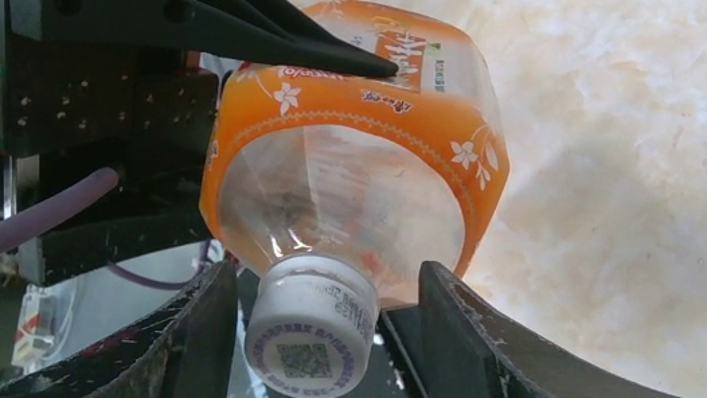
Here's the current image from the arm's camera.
Q: The white cap width?
A: 2.8 cm
Q: What's farther from the viewpoint: the squat orange tea bottle or the white cap?
A: the squat orange tea bottle
